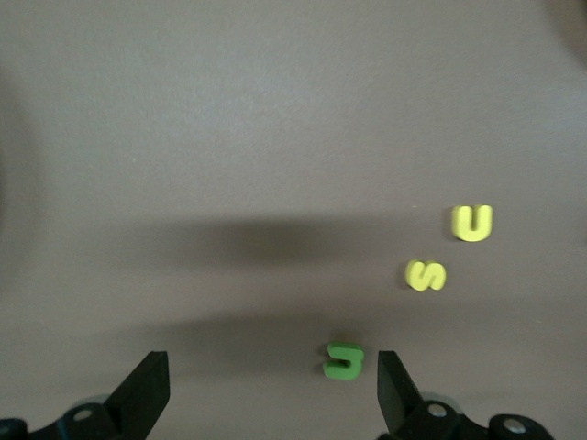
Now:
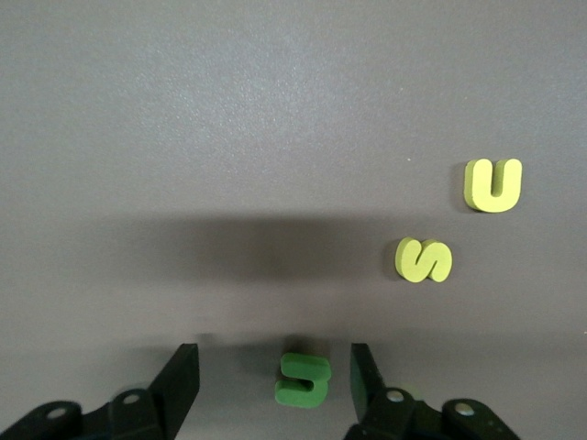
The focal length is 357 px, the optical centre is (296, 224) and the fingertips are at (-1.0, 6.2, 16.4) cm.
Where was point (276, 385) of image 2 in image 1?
[324, 364]
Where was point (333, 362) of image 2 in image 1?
[364, 347]
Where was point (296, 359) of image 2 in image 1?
[339, 345]
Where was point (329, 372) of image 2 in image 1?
[362, 354]
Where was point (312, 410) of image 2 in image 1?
[351, 381]
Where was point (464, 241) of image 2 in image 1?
[452, 261]
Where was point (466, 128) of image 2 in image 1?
[452, 184]
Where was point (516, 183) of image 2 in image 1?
[488, 222]
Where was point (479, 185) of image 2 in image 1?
[462, 223]
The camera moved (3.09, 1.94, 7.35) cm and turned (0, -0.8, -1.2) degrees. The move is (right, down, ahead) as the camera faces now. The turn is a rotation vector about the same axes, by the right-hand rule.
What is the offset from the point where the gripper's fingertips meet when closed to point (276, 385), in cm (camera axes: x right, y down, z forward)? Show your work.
In image 1: (324, 364)
Lens distortion: small
Corrected for the turn = (324, 364) rotated by (0, 0.8, 1.2) degrees = (326, 365)
Parallax in x = 326 − 276 = 50 px
Pixels from centre = 326 − 296 = 30 px
Depth = (focal length × move right − pixels from centre × move ahead) / parallax = (357 × 3.09 − 30 × 7.35) / 50 = (1103.13 − 220.5) / 50 = 882.63 / 50 = 17.7 cm
Right of the camera = (x − centre x) × depth / focal length = (276 − 296) × 17.7 / 357 = -1.0 cm
Down from the camera = (y − centre y) × depth / focal length = (385 − 224) × 17.7 / 357 = 8.0 cm
Offset = (right, down, depth) − fingertips = (-1.0, 8.0, 17.7) − (-1.0, 6.2, 16.4) = (0.0, 1.8, 1.3) cm
Would closing now pinch that exact spot? no
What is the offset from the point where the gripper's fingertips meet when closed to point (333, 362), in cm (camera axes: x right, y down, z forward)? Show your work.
In image 1: (364, 347)
Lens distortion: small
Corrected for the turn = (364, 347) rotated by (0, 0.8, 1.2) degrees = (367, 349)
Parallax in x = 367 − 333 = 34 px
Pixels from centre = 367 − 296 = 71 px
Depth = (focal length × move right − pixels from centre × move ahead) / parallax = (357 × 3.09 − 71 × 7.35) / 34 = (1103.13 − 521.85) / 34 = 581.28 / 34 = 17.1 cm
Right of the camera = (x − centre x) × depth / focal length = (333 − 296) × 17.1 / 357 = 1.8 cm
Down from the camera = (y − centre y) × depth / focal length = (362 − 224) × 17.1 / 357 = 6.6 cm
Offset = (right, down, depth) − fingertips = (1.8, 6.6, 17.1) − (-1.0, 6.2, 16.4) = (2.8, 0.4, 0.7) cm
Would closing now pinch that exact spot? maybe
